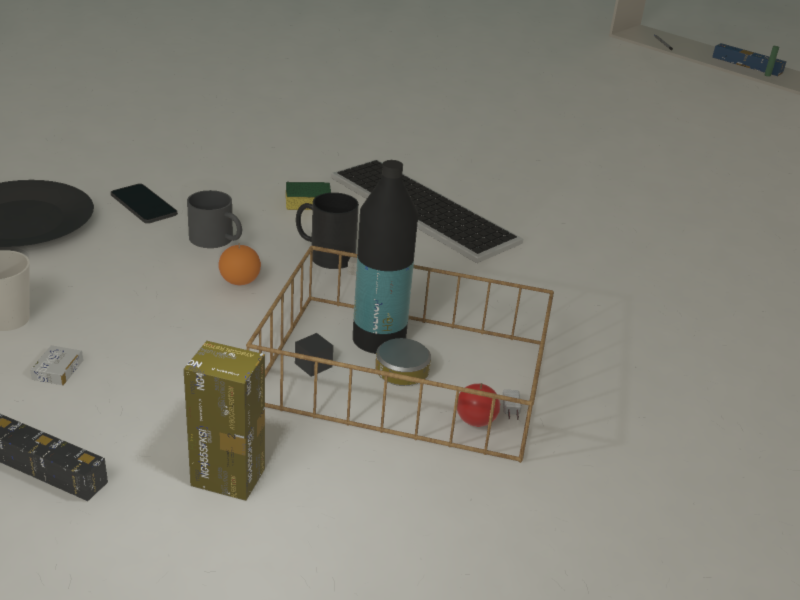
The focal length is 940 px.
Question: does the spot at pixel (203,160) sit further than 400 cm away from the lens
(Y/N)
Answer: N.

Question: How far is the box at (225,419) from the mug at (331,227)? A rough figure will do.
Answer: 59 cm.

Question: Is the bottle at (384,261) nearer to the point the photo was taken from than the box at (225,419)? (Y/N)
Answer: N.

